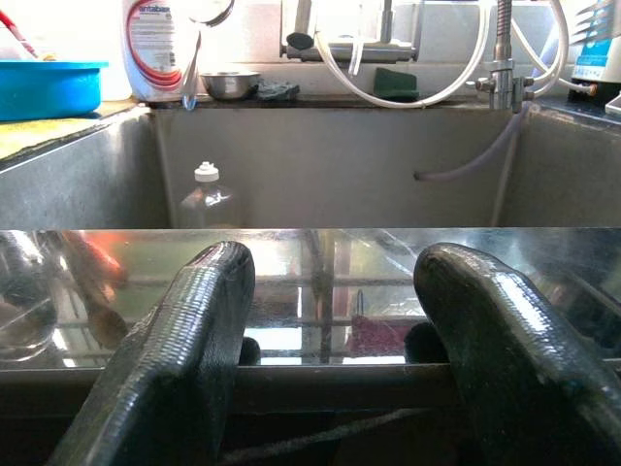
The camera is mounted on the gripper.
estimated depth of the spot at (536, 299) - 0.067 m.
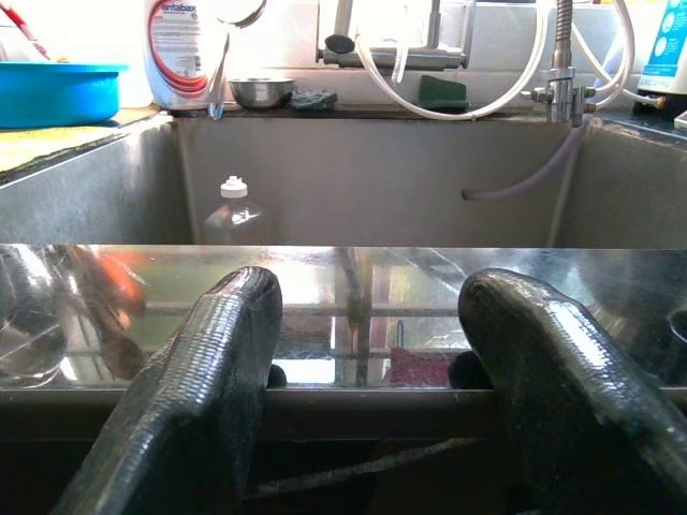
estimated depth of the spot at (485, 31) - 0.533 m.
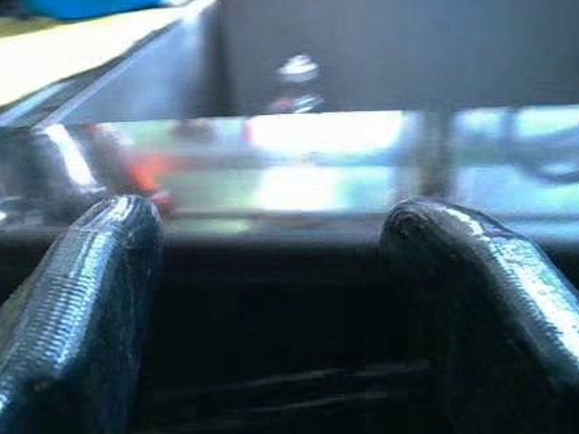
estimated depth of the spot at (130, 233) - 0.082 m.
